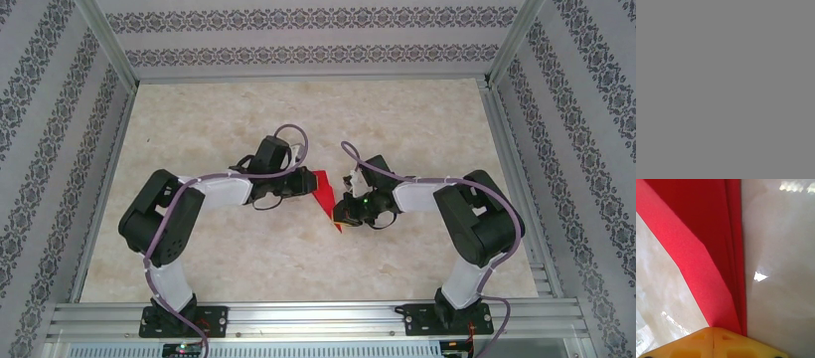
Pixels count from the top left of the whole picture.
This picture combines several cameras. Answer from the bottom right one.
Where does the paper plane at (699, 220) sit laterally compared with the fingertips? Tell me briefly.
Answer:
Something like 0.006 m left.
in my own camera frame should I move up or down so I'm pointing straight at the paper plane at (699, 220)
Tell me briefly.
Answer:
Needs to go up.
